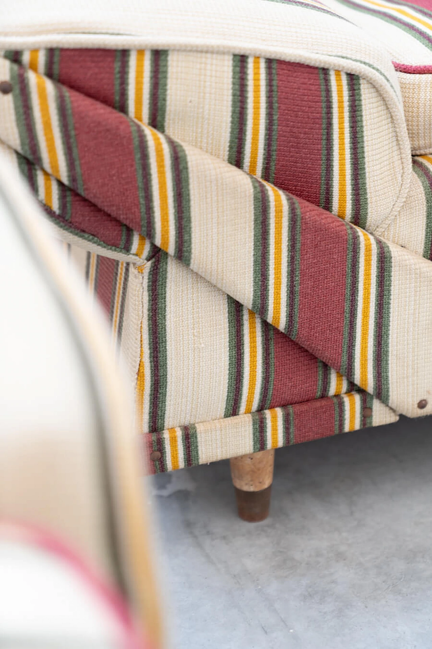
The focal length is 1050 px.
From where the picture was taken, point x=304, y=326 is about 1.22 metres away.
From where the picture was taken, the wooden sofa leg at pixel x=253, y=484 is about 1.37 metres away.
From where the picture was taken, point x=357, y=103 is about 1.18 metres away.
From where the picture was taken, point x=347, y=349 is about 1.26 metres away.
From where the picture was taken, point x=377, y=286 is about 1.25 metres away.
